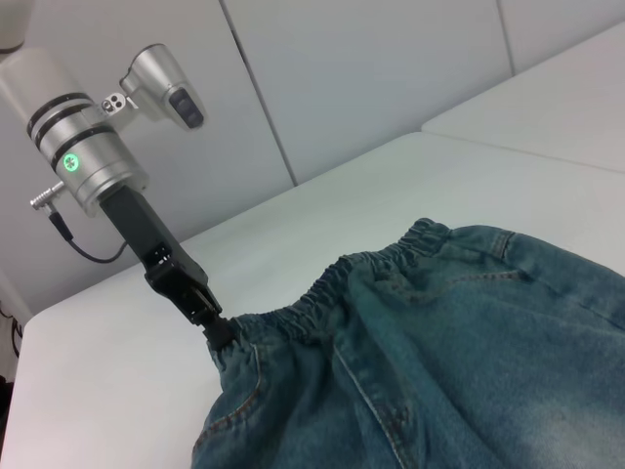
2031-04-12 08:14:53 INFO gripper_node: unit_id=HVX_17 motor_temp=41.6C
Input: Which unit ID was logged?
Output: The logged unit ID is HVX_17.
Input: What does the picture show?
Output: A robot arm's gripper is at the gathered waistband of a blue denim garment on a white table.
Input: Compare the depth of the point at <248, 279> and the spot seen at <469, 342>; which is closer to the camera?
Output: Of the point at <248, 279> and the spot seen at <469, 342>, nearest the camera position is the spot seen at <469, 342>.
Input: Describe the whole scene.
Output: A blue denim garment with a gathered waistband lies on a white surface. A silver robot arm with a black gripper reaches in from the upper left and touches the end of the waistband. Behind the table are plain, light grey panels.
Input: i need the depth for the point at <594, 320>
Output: The camera sees the point at <594, 320> at a depth of 380 millimeters.
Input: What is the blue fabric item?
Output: A denim garment with an elastic waistband
